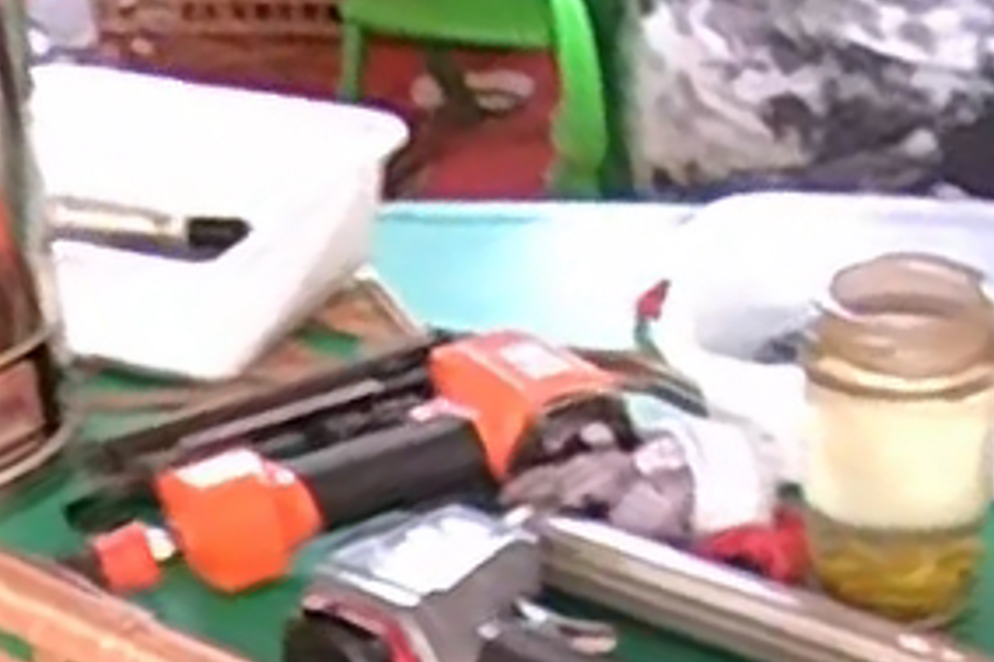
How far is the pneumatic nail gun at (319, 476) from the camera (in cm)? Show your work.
Opposite edges: (82, 549), (624, 375)
Real size ≈ 26.1 cm
Apparent size = √((624 − 82)² + (549 − 375)²) = 569 px
Focal length ≈ 2110 px
Depth = focal length × real size ÷ apparent size = 2110 × 26.1 ÷ 569 = 96.8 cm
